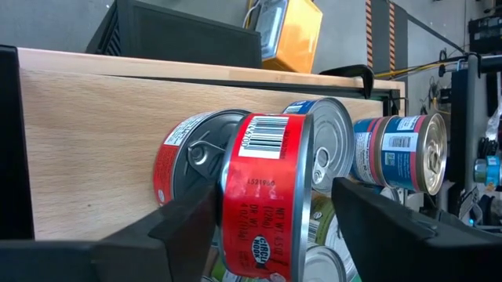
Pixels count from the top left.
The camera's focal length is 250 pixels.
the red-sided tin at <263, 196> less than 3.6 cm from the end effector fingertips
yes
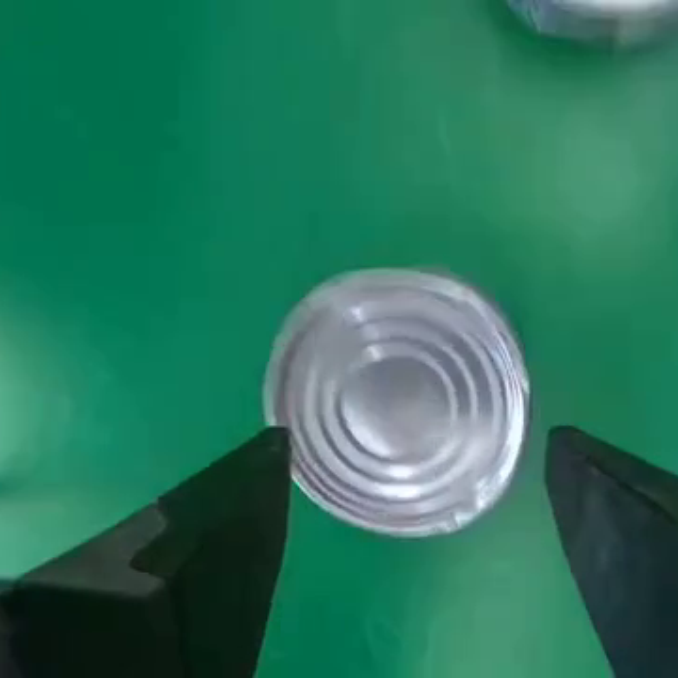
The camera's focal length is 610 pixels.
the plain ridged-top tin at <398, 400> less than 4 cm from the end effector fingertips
no
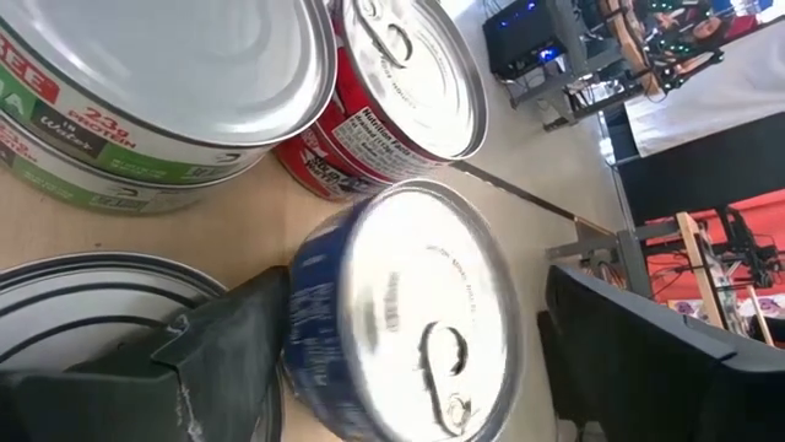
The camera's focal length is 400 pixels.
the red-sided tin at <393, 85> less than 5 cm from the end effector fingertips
no
